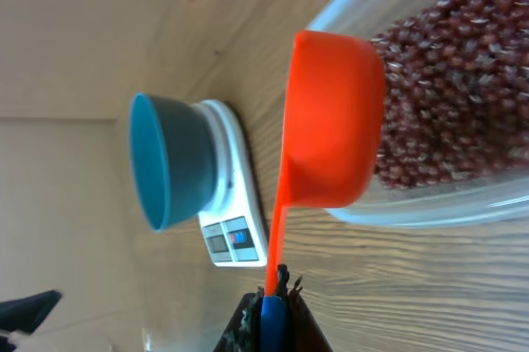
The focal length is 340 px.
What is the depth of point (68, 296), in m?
1.008
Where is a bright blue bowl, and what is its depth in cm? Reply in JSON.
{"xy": [173, 156], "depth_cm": 34.7}
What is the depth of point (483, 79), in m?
0.161
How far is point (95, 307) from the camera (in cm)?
104.7
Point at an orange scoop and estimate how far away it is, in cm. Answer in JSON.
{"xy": [333, 108], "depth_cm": 10.5}
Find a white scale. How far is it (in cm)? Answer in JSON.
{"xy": [230, 216], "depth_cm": 42.5}
